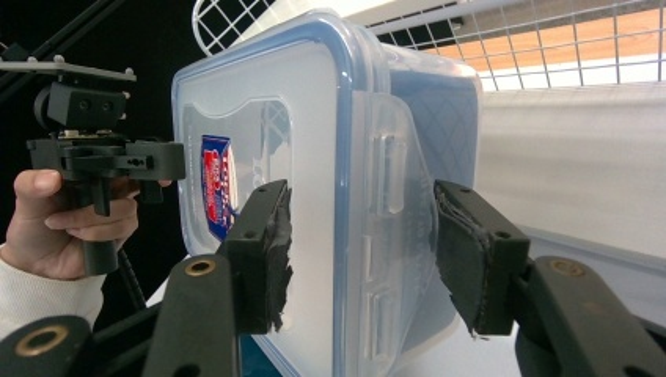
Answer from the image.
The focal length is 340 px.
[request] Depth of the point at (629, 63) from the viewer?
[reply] Approx. 11.6 in.
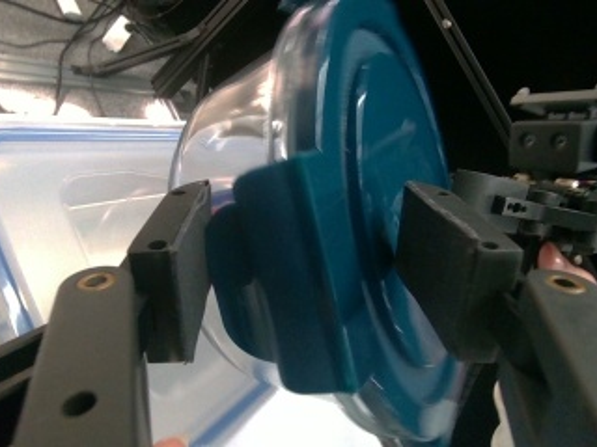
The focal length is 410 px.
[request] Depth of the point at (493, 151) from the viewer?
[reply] Approx. 42.5 in.
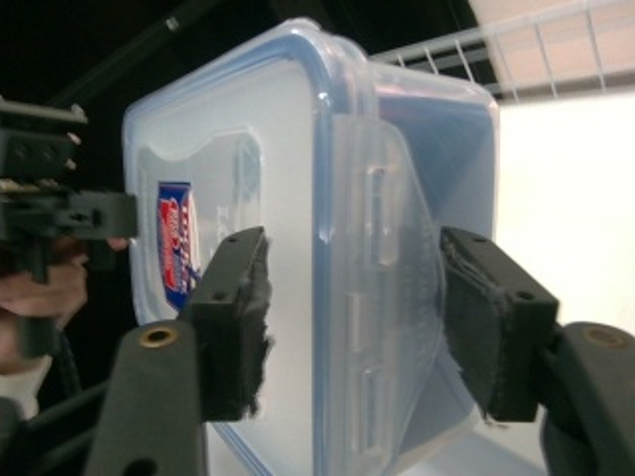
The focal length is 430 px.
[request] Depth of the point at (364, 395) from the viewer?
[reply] Approx. 3.5 in.
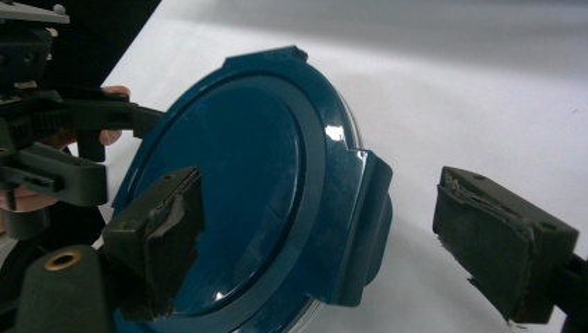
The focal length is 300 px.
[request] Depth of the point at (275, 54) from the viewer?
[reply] Approx. 5.8 in.
